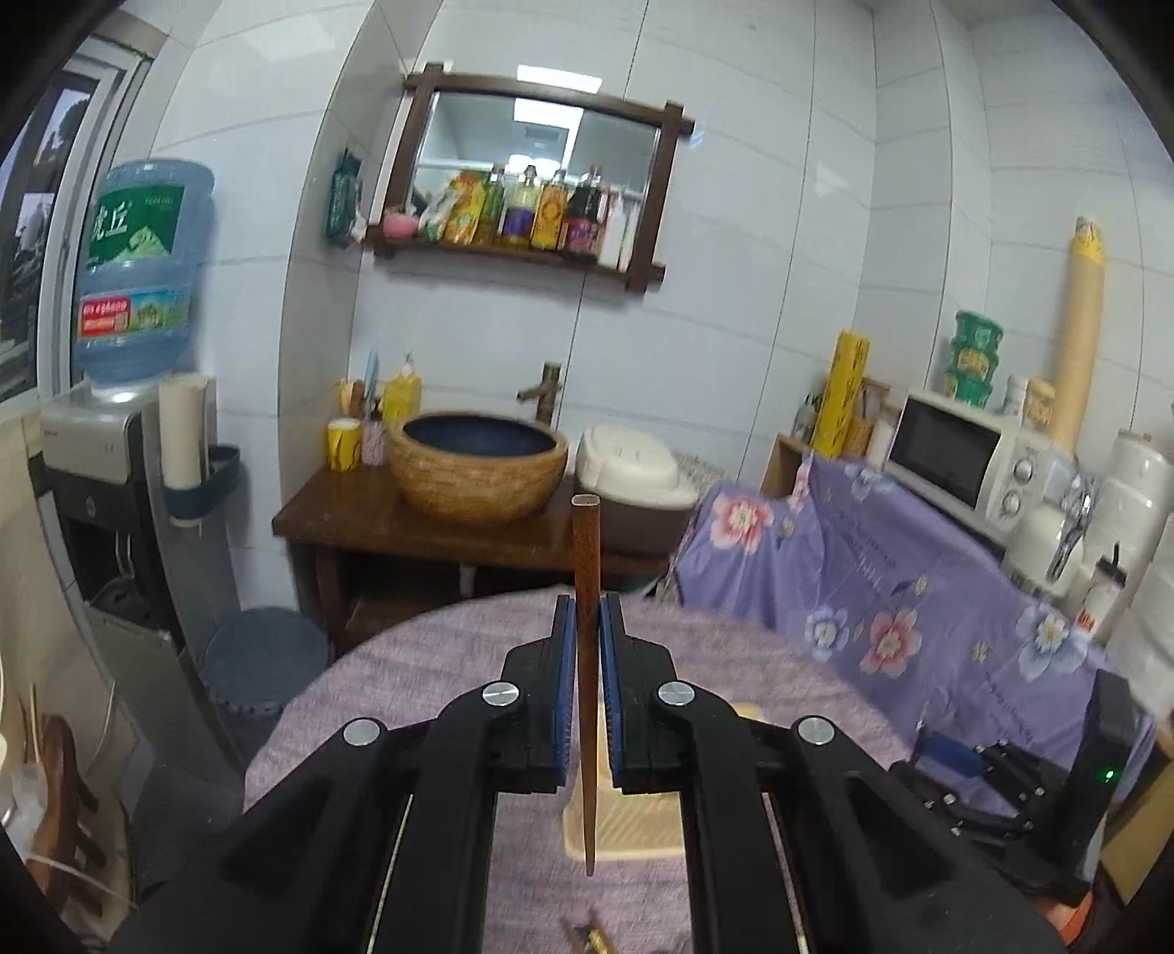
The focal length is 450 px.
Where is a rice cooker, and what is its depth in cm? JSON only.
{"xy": [634, 470], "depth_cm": 77.4}
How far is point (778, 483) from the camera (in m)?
1.342
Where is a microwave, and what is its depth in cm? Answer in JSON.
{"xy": [962, 456], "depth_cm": 75.1}
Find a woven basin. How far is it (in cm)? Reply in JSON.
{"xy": [478, 470], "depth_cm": 77.3}
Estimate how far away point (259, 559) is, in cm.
78.8
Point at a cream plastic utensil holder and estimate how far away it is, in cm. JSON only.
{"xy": [630, 837], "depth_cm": 29.1}
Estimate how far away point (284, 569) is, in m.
0.808
